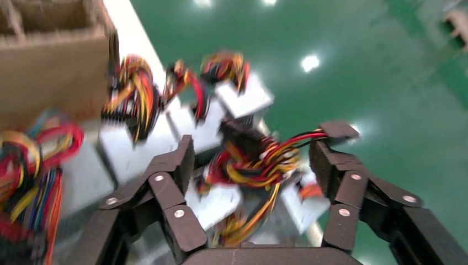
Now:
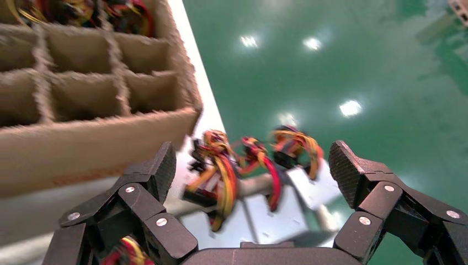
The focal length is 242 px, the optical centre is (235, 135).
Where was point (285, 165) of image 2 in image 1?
[214, 86]
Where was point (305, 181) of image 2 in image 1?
[233, 96]
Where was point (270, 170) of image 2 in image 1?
[193, 85]
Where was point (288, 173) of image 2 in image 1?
[214, 89]
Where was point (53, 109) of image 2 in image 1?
out of view
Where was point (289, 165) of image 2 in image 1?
[218, 85]
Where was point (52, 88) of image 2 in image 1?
out of view
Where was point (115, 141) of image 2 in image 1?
[18, 72]
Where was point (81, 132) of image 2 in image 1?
out of view
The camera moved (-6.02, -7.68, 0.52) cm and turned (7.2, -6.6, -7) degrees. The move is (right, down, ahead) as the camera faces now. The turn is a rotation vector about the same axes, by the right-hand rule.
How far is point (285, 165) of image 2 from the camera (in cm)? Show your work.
Match in image 1: (214, 86)
Lens distortion: small
Without the rotation = (214, 86) rotated by (-7.2, 6.6, 7) degrees = (246, 117)
Parallax in y = 117 - 165 = -48 px
Pixels from centre = 117 - 135 = -18 px
Depth = (focal length * move down - pixels from centre * move ahead) / parallax = (242 * (-7.68) - (-18) * 0.52) / (-48) = (-1858.56 - (-9.36)) / (-48) = -1849.2 / (-48) = 38.5 cm
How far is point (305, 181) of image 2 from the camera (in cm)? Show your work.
Match in image 1: (233, 96)
Lens distortion: small
Without the rotation = (233, 96) rotated by (-7.2, 6.6, 7) degrees = (264, 128)
Parallax in y = 128 - 181 = -53 px
Pixels from centre = 128 - 135 = -7 px
Depth = (focal length * move down - pixels from centre * move ahead) / parallax = (242 * (-7.68) - (-7) * 0.52) / (-53) = (-1858.56 - (-3.64)) / (-53) = -1854.92 / (-53) = 35.0 cm
